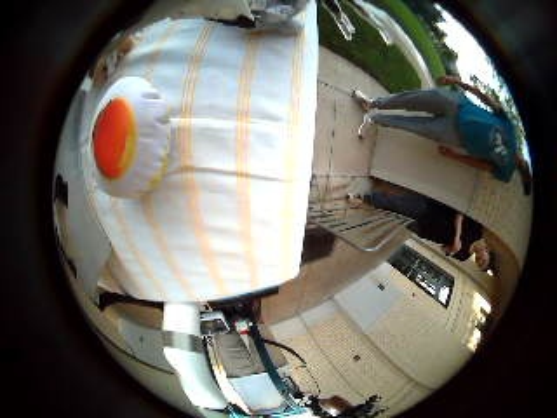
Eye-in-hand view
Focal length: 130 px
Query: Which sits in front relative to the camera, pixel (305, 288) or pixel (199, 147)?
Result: pixel (199, 147)
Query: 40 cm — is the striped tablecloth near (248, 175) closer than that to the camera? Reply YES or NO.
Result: YES
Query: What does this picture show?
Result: A sideways fisheye view of a round white and orange object on a striped cloth outdoors, with people and a building beyond.
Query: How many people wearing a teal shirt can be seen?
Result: One
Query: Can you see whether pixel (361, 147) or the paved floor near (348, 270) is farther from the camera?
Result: paved floor near (348, 270)
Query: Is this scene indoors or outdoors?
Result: Outdoors
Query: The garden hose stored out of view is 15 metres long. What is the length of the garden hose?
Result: 15 metres
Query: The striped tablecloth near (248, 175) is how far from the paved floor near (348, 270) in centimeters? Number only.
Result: 271.7
